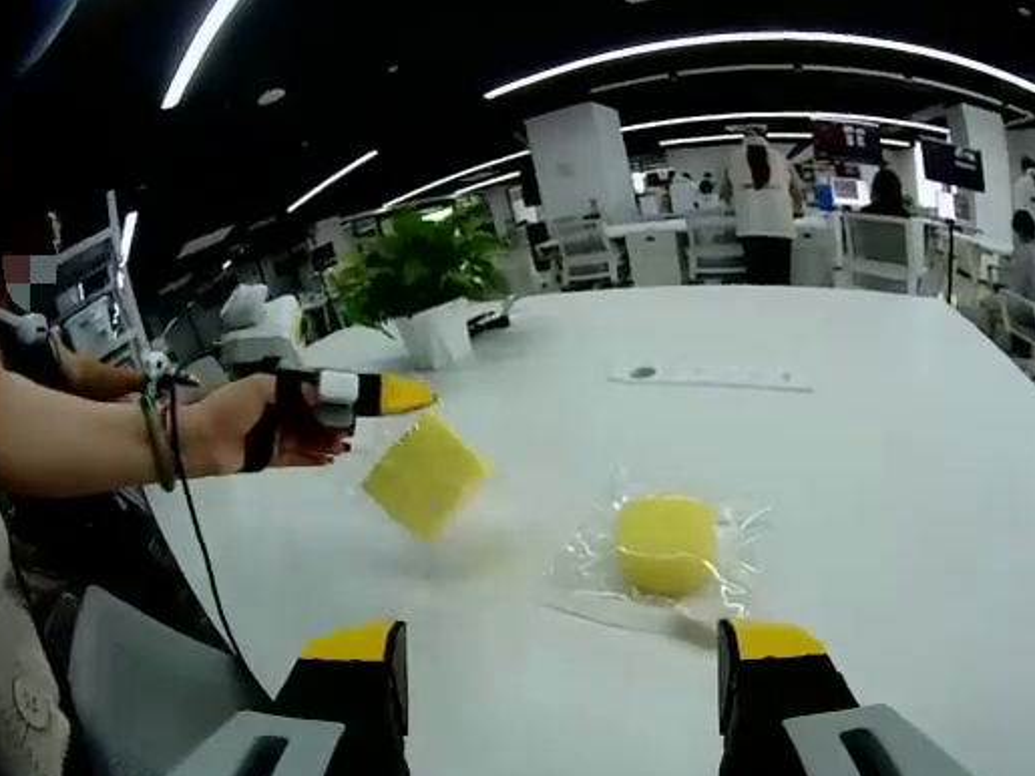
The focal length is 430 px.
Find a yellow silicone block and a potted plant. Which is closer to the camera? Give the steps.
Yellow silicone block: pixel (427, 475), depth ≈ 32.6 cm
Potted plant: pixel (412, 276), depth ≈ 67.9 cm
Depths: 32.6 < 67.9
Answer: yellow silicone block
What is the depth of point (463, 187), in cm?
497.8
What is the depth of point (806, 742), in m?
0.050
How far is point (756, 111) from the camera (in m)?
4.161
